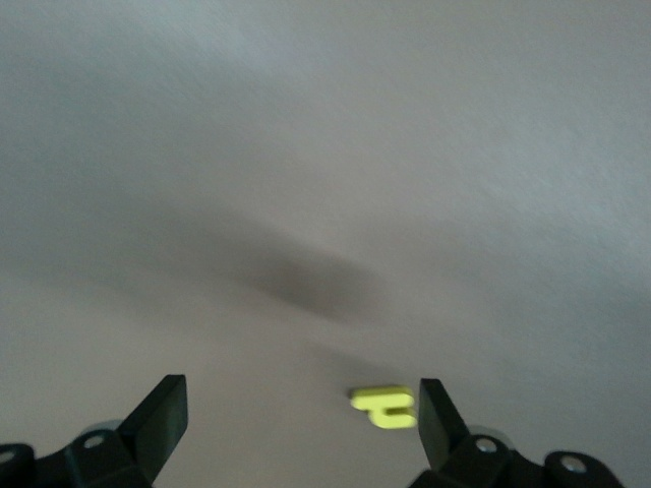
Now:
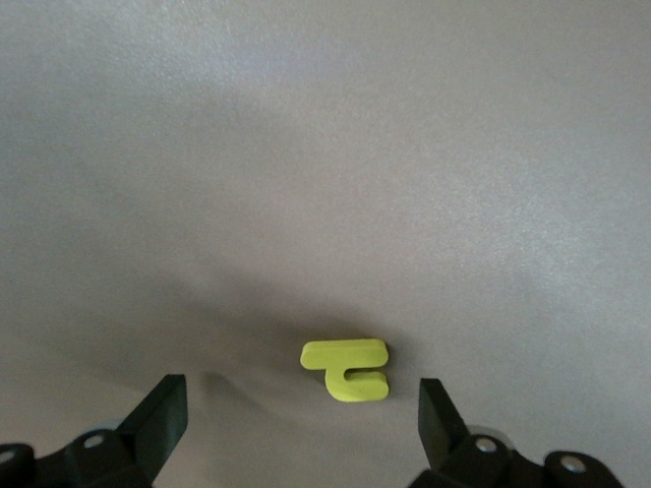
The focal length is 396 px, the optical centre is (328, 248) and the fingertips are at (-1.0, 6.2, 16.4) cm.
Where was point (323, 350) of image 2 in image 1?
[366, 395]
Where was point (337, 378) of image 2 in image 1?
[378, 413]
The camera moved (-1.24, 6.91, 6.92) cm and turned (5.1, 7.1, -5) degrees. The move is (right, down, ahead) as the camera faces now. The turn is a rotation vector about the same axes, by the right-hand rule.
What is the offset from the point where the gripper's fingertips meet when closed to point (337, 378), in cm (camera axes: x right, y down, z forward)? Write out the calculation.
In image 1: (378, 413)
Lens distortion: small
Corrected for the turn = (378, 413) rotated by (-5.1, -7.1, 5) degrees = (313, 457)
Disparity in y = 457 − 378 = 79 px
Pixels from centre = 457 − 248 = 209 px
Depth = (focal length × move down − pixels from centre × move ahead) / disparity = (396 × 6.91 − 209 × 6.92) / 79 = (2736.36 − 1446.28) / 79 = 1290.08 / 79 = 16.3 cm
Right of the camera = (x − centre x) × depth / focal length = (337 − 328) × 16.3 / 396 = 0.4 cm
Down from the camera = (y − centre y) × depth / focal length = (378 − 248) × 16.3 / 396 = 5.4 cm
Offset = (right, down, depth) − fingertips = (0.4, 5.4, 16.3) − (-1.0, 6.2, 16.4) = (1.4, -0.8, -0.1) cm
Between the fingers? yes
